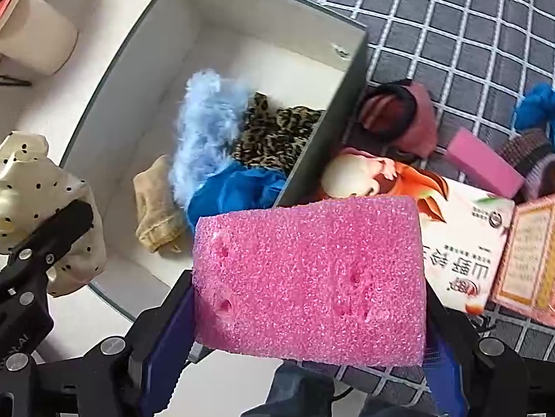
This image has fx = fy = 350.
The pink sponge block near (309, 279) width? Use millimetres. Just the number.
43
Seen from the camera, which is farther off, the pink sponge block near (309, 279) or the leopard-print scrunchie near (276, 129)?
leopard-print scrunchie
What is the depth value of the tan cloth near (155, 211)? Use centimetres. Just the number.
29.8
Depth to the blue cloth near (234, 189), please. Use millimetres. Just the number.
247
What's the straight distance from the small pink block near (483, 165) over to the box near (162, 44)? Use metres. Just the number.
0.321
